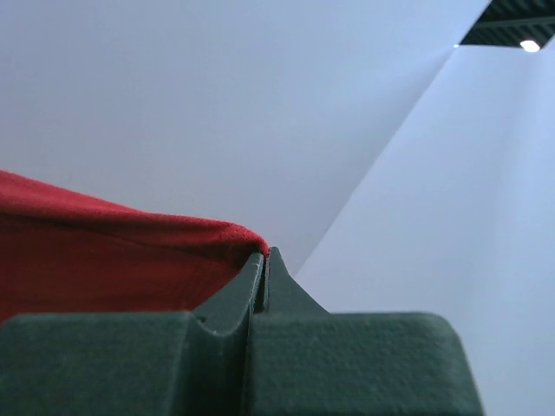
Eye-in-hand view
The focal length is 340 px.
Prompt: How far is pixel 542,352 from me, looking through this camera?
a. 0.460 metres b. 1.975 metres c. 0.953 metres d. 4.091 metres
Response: a

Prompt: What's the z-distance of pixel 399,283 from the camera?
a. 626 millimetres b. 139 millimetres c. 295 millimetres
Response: a

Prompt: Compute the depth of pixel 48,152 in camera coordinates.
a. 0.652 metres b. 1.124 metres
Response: a

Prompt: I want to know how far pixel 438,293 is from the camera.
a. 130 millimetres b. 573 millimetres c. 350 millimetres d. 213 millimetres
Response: b

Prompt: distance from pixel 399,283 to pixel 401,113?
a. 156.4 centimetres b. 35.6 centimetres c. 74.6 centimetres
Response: b

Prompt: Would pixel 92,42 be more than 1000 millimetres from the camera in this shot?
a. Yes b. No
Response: b

